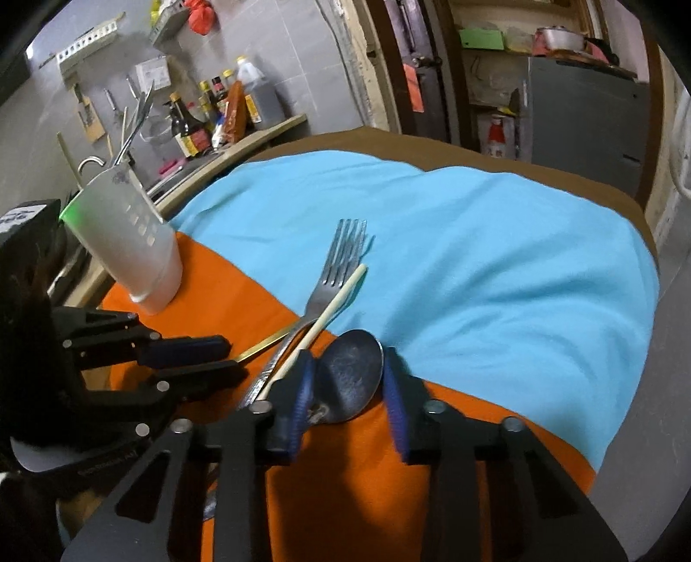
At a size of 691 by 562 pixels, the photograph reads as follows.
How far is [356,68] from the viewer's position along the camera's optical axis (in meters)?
0.46

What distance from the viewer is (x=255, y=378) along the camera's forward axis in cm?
13.2

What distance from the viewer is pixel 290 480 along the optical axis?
94mm

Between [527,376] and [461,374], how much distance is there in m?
0.03

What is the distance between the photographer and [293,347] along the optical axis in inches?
5.54

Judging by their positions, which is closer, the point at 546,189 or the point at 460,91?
the point at 546,189

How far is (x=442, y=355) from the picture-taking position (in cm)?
11.3

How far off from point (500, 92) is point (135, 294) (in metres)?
1.86

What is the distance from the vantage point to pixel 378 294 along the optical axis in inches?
5.50

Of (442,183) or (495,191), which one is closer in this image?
(495,191)

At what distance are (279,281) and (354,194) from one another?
0.09 m

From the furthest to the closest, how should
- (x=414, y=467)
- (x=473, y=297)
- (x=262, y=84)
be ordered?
(x=262, y=84), (x=473, y=297), (x=414, y=467)

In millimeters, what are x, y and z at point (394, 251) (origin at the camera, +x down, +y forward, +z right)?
(-22, 152, 30)

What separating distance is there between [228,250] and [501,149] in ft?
4.83

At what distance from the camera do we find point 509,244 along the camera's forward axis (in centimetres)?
12.0

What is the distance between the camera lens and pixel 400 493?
7.9cm

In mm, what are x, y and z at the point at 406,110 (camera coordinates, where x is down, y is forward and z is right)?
(-477, 584, 170)

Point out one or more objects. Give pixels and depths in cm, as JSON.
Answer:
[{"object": "steel spoon", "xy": [350, 372], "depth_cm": 11.4}, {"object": "fork", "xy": [341, 260], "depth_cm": 16.4}, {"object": "white perforated utensil cup", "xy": [130, 247], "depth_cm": 16.7}]
